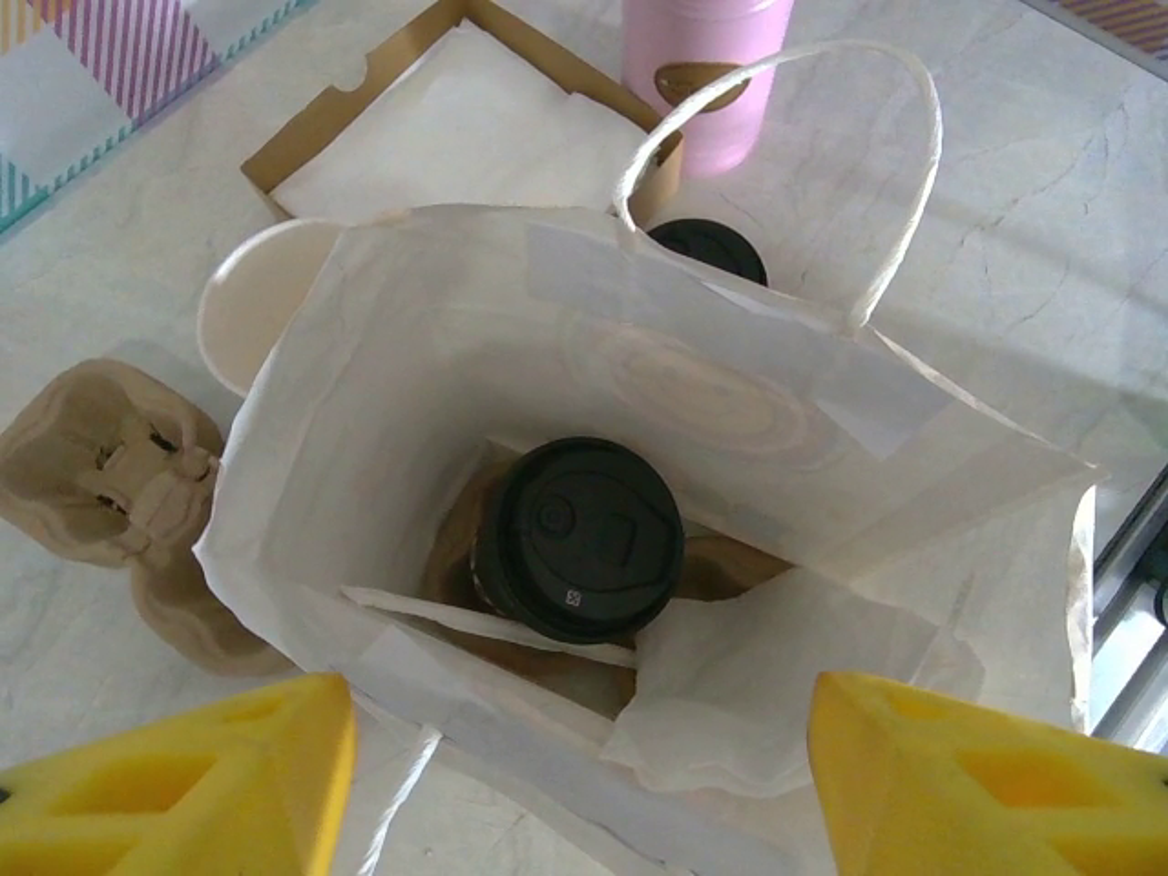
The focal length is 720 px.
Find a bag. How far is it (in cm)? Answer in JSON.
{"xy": [457, 329], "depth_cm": 27.7}
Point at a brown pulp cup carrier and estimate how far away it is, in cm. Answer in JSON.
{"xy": [112, 457], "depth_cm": 43.9}
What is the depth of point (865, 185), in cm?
50.9
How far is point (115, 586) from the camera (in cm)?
44.5
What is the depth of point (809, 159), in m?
0.519
